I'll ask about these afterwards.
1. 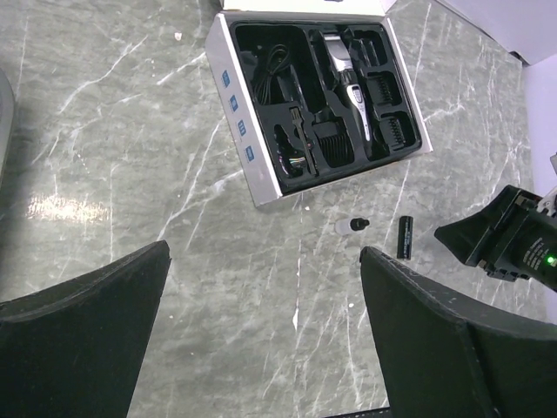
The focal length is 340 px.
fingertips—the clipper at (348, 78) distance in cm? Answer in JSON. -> {"value_cm": 36.8}
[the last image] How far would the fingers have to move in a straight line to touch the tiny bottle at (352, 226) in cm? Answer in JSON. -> {"value_cm": 30.0}
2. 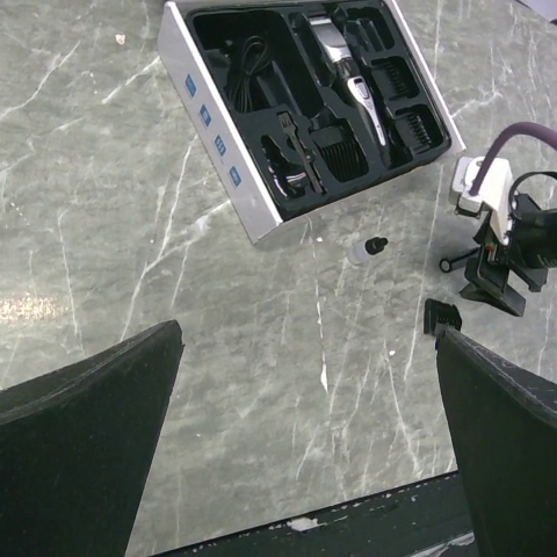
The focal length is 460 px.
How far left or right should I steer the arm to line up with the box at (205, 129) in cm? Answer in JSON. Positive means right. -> {"right_cm": -10.6}
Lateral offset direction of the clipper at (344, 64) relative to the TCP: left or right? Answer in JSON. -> {"value": "right"}
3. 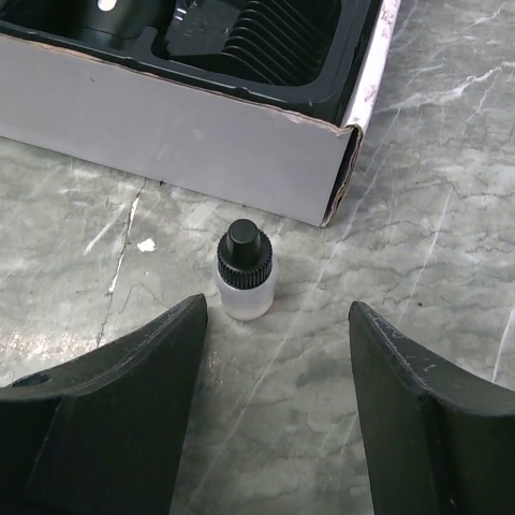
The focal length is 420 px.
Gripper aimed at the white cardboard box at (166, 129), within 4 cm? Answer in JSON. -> {"value": false}
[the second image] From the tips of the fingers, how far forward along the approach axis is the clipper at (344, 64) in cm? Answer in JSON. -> {"value_cm": 39.4}
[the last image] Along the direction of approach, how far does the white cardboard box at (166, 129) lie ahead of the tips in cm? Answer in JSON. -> {"value_cm": 4.4}
